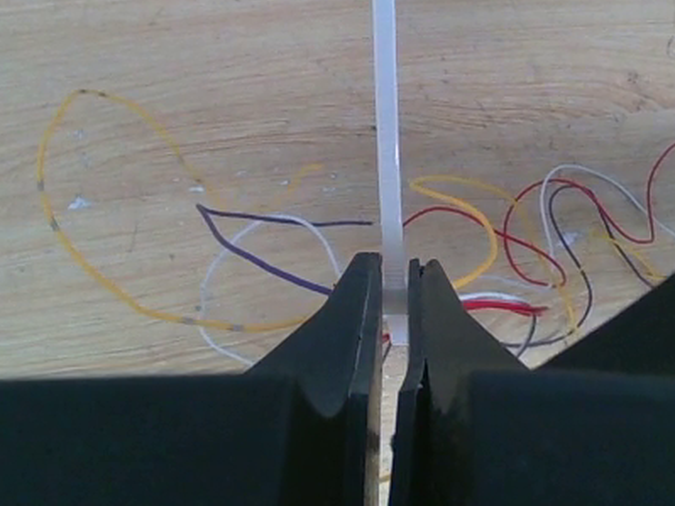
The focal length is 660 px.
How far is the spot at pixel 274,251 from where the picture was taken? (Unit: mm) Its depth is about 399 millimetres.
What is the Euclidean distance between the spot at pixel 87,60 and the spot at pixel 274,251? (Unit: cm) About 16.8 centimetres, straight-line.
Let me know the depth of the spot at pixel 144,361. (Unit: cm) Its depth is about 38.3 centimetres.
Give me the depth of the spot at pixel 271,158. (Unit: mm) Close to 411 millimetres.
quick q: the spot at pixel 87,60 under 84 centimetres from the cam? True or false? True
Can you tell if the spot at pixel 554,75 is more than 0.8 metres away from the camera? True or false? False
